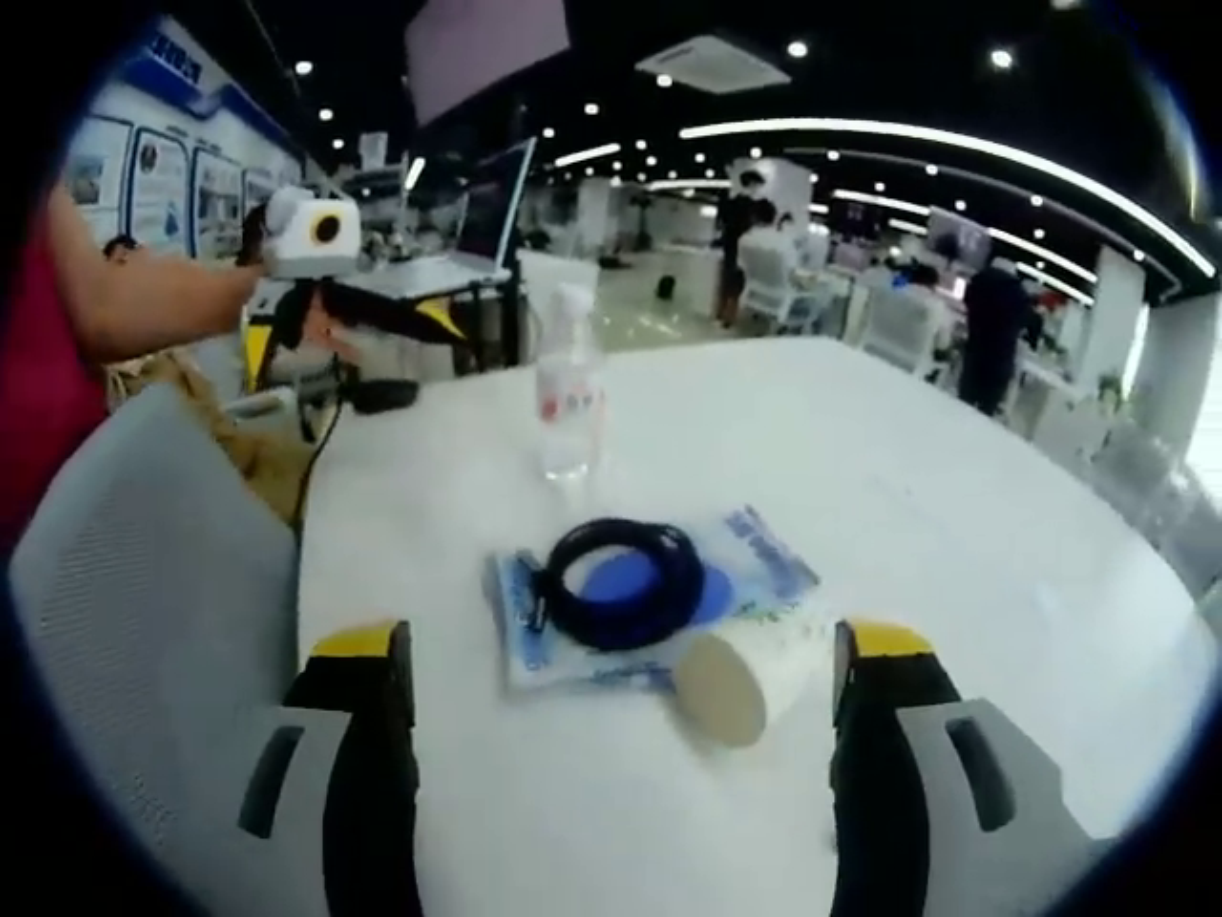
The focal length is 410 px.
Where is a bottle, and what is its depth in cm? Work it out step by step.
Location: (569, 405)
Edges: (537, 382), (600, 382)
Size in the image = 600 - 537 = 63 px
Actual size ≈ 5.3 cm
Distance = focal length × actual size / size in the image = 410 × 5.3 / 63 = 34.5 cm
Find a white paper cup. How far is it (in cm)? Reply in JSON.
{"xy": [745, 669], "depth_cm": 16.2}
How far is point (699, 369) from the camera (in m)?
0.676
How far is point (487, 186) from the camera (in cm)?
66.4
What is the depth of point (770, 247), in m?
2.468
